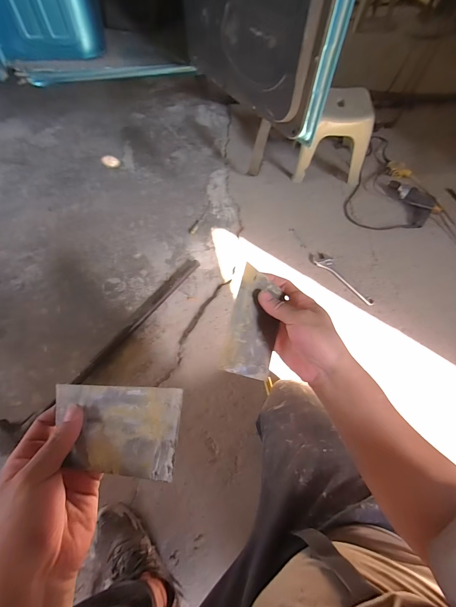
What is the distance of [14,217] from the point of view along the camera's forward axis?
1.253m

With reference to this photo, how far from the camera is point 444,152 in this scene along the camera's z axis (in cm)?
157.6

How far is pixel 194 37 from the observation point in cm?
89.8

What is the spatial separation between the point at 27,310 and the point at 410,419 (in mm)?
1470

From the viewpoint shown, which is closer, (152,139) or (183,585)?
(183,585)

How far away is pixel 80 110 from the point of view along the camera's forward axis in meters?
1.745

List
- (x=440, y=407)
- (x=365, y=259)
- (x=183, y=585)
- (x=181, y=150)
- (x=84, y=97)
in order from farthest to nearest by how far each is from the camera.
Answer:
(x=84, y=97), (x=181, y=150), (x=365, y=259), (x=440, y=407), (x=183, y=585)

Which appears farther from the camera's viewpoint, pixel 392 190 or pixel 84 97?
pixel 84 97

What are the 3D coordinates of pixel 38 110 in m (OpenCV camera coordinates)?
(-1.139, -1.162, 1.660)

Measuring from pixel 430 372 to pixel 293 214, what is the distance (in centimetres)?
83.3

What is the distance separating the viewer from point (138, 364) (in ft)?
3.070

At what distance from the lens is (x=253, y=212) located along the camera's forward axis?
4.307ft

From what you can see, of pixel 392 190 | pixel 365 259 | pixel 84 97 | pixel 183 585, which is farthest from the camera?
pixel 84 97

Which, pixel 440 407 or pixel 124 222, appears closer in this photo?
pixel 440 407

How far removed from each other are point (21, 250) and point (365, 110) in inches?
63.84

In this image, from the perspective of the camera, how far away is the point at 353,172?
1326mm

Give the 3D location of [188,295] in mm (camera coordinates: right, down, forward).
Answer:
(-154, -32, 1086)

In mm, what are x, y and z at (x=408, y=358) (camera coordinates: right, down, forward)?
(656, 200, 1005)

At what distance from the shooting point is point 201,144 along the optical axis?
61.58 inches

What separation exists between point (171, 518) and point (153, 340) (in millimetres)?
518

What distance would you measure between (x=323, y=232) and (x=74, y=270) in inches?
41.97

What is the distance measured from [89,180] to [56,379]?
3.294 feet

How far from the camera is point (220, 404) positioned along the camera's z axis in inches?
33.74
